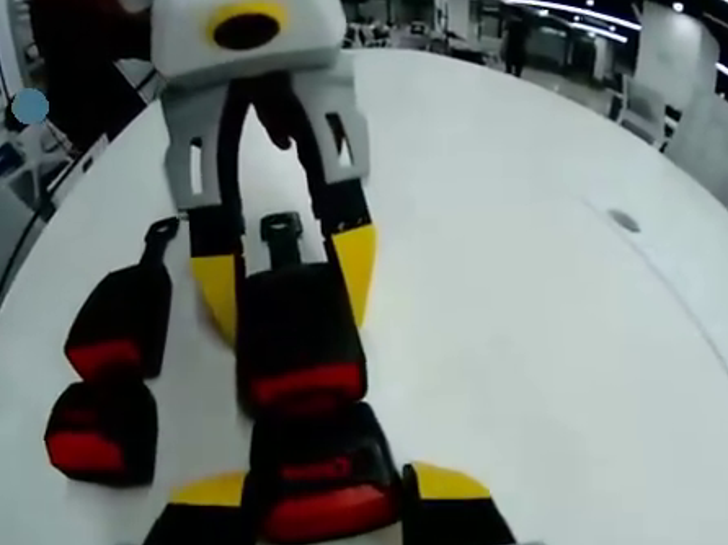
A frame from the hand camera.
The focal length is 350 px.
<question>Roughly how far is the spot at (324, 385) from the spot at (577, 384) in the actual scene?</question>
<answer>roughly 131 millimeters</answer>
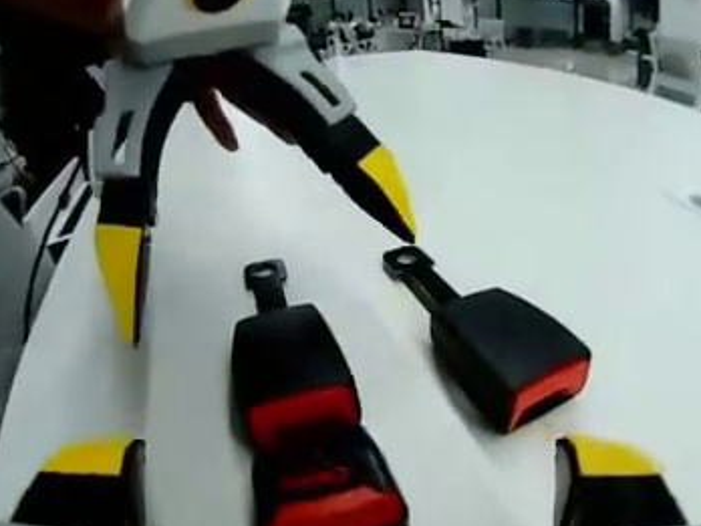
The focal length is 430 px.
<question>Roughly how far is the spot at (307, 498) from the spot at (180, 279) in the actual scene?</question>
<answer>roughly 209 millimeters</answer>
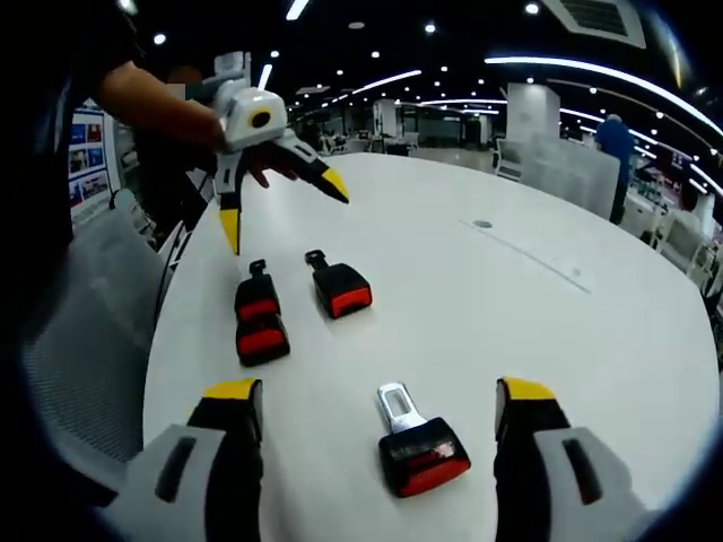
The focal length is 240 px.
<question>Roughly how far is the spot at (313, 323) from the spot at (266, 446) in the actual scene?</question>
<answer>roughly 136 millimeters</answer>
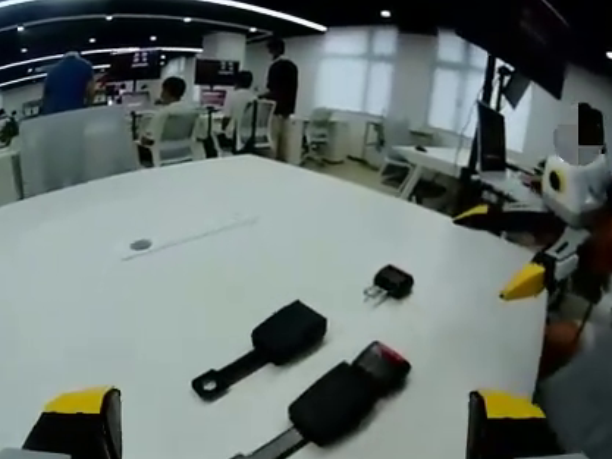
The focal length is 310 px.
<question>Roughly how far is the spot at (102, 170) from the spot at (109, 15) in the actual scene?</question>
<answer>roughly 4659 millimeters</answer>
